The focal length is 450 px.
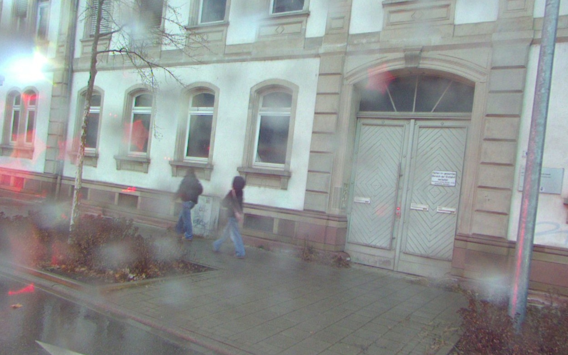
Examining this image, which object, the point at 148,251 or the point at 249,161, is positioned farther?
the point at 249,161

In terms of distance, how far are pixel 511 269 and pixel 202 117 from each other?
8203 millimetres

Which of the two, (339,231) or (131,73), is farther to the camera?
(131,73)

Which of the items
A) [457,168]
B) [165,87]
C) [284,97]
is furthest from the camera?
[165,87]

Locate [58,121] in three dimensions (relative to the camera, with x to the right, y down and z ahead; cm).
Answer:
(-757, -179, 1523)

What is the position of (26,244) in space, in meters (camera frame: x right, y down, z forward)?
(-3.96, 0.99, 6.91)

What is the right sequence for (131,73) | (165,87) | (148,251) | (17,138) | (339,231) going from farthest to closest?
(17,138) → (131,73) → (165,87) → (339,231) → (148,251)

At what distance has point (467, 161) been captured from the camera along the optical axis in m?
8.92

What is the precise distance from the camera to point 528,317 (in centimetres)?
502

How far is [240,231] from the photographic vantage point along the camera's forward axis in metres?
9.01

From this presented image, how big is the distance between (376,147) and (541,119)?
324 centimetres

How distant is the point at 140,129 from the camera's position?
14198mm

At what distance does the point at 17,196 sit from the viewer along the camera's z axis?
16266 millimetres

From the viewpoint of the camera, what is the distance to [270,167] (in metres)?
11.1

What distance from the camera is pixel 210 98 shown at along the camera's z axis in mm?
12488

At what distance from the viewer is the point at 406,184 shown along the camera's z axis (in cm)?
950

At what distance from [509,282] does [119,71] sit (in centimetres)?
1211

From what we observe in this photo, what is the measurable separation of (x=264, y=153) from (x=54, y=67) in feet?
29.8

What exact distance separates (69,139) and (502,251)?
534 inches

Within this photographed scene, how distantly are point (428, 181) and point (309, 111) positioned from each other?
305cm

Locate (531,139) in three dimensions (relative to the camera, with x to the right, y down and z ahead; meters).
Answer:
(4.39, -0.64, 8.03)

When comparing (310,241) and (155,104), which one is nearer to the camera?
(310,241)

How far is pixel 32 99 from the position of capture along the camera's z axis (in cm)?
1672
